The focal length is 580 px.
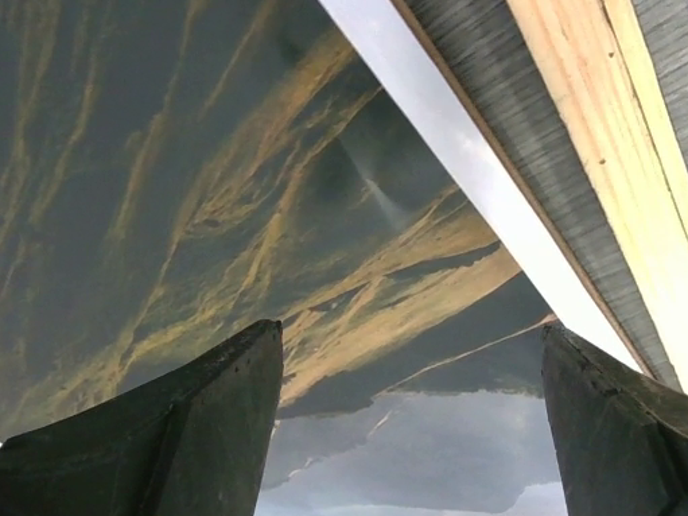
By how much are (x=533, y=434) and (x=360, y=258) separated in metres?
0.106

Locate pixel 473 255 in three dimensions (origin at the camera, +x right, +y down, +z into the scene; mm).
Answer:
(37, -1, 164)

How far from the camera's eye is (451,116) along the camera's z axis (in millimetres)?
136

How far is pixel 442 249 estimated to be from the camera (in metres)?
0.165

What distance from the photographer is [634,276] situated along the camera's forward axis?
156 millimetres

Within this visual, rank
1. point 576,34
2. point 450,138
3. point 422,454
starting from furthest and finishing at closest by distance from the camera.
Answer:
point 422,454
point 450,138
point 576,34

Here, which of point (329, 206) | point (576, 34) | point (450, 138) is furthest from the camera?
point (329, 206)

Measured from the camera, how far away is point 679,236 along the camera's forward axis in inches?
5.61

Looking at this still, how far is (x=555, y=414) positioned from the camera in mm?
129

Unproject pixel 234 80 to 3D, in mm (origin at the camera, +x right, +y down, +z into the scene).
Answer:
(-25, -42, 143)

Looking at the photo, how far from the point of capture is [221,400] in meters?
0.107

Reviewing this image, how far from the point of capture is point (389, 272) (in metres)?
0.176

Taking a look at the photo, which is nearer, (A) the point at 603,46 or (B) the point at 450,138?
(A) the point at 603,46

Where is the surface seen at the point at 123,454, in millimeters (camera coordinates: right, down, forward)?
(-26, 24, 73)

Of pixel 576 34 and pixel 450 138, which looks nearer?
pixel 576 34

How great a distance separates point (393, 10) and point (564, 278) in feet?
0.290

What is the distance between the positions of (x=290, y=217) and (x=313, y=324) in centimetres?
4.6

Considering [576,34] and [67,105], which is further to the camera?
[67,105]

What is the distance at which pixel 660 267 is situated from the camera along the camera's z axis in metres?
0.150

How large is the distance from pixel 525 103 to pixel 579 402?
6.8cm

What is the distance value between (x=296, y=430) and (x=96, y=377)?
84 mm

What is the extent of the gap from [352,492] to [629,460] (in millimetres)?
217

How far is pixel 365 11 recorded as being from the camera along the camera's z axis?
12.4 centimetres
